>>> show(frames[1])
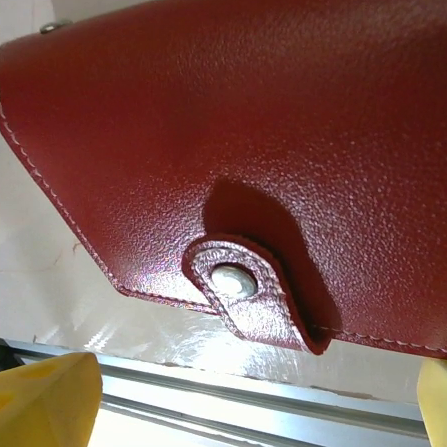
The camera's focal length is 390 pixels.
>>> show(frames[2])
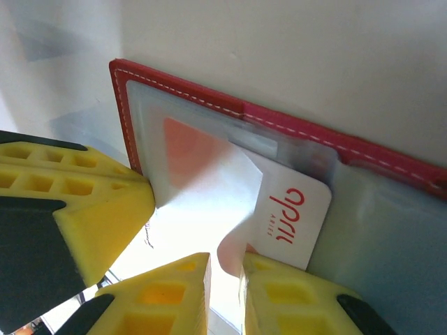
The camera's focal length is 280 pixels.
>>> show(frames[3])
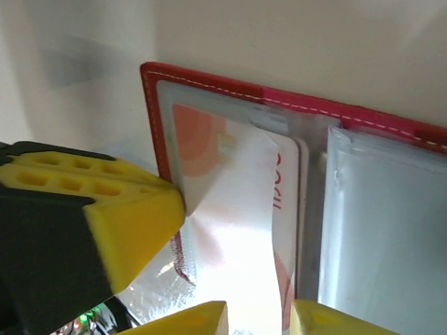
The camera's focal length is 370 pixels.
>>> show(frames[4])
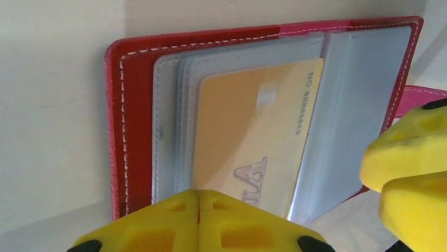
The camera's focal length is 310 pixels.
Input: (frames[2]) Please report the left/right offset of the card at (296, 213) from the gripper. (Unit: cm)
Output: Right by 1.8 centimeters
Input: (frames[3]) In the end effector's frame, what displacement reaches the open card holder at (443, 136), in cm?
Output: Right by 3.6 centimeters, up by 4.9 centimeters, forward by 0.0 centimeters
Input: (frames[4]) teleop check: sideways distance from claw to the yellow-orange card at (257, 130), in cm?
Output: Right by 2.1 centimeters
